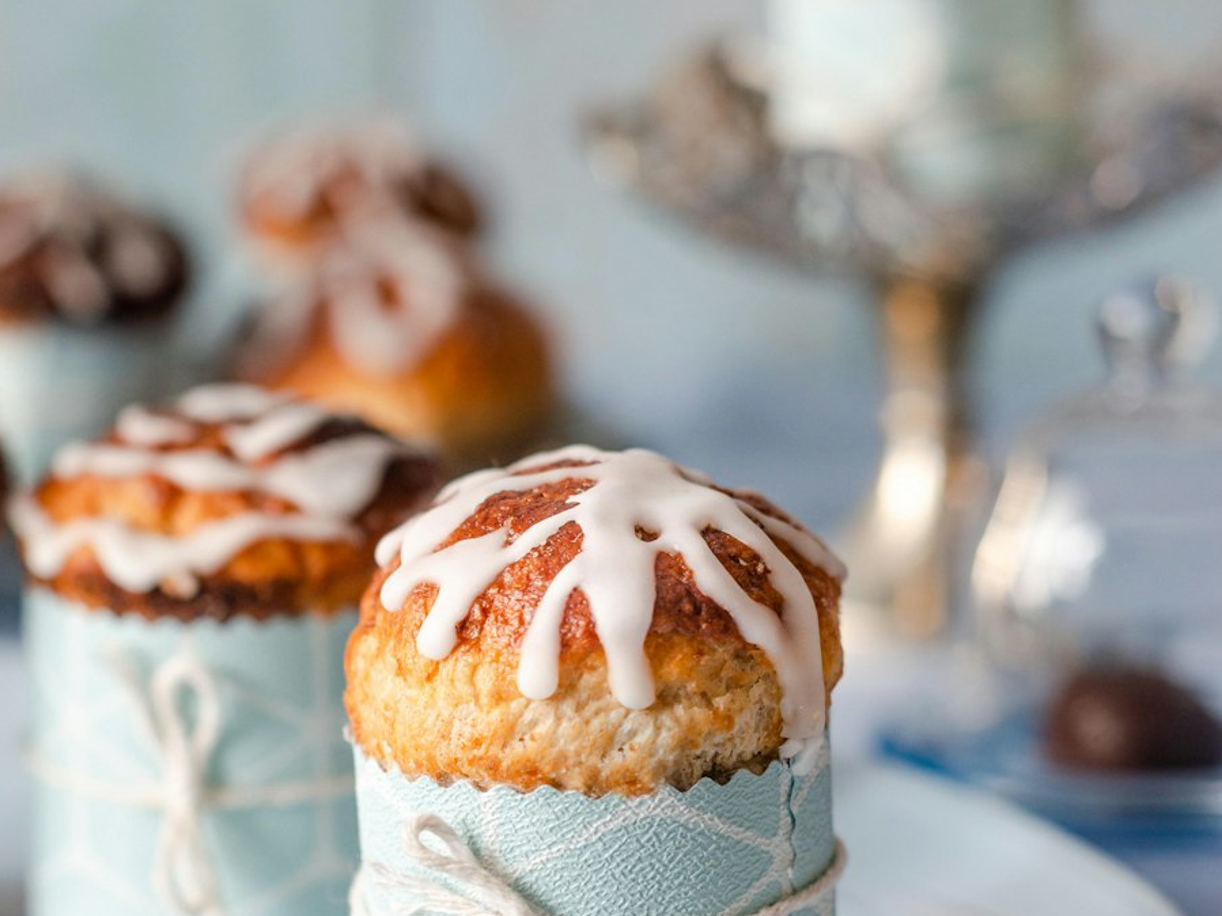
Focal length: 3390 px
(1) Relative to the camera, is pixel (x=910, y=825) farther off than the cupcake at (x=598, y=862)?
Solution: Yes.
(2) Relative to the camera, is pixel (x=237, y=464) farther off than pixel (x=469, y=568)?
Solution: Yes.
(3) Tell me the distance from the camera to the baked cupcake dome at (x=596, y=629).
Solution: The estimated depth of the baked cupcake dome at (x=596, y=629) from the camera is 37.9 centimetres.
